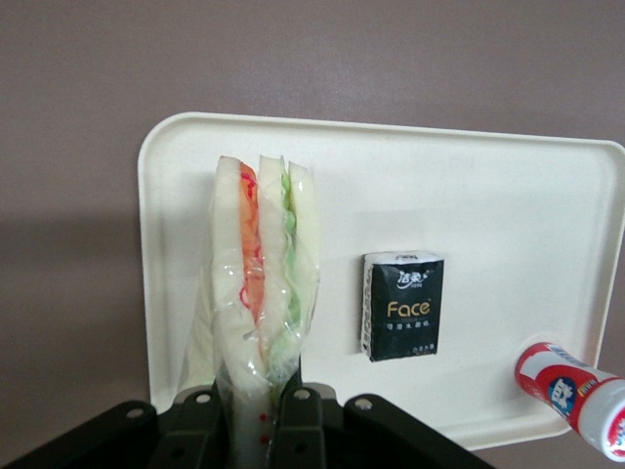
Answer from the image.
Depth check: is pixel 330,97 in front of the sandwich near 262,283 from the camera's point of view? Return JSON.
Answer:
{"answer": false}
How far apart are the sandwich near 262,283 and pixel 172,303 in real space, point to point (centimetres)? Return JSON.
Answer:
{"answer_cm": 14.9}
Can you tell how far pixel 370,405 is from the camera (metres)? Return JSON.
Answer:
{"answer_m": 0.108}
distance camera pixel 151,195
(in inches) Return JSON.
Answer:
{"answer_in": 9.4}
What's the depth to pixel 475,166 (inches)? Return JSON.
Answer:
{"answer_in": 11.4}
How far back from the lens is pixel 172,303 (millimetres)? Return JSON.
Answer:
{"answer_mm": 255}
